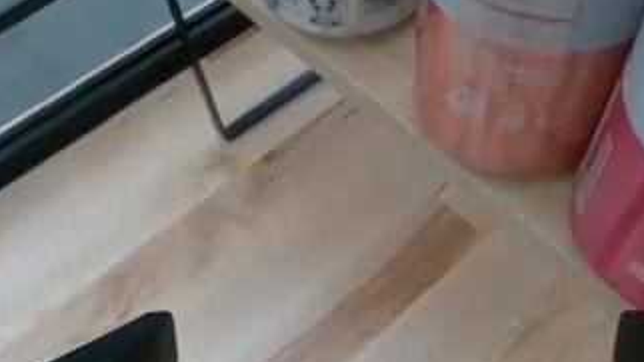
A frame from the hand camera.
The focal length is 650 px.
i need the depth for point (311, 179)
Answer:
37.7 centimetres
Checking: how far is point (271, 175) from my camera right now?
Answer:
38.0 centimetres
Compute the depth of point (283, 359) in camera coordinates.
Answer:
31.7 centimetres
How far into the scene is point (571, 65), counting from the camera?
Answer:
15.6 centimetres
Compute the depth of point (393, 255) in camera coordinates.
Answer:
34.6 centimetres
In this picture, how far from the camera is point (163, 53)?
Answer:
42.2 centimetres
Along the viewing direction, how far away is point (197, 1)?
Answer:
42.9 centimetres
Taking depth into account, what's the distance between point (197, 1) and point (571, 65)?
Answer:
31.9 centimetres
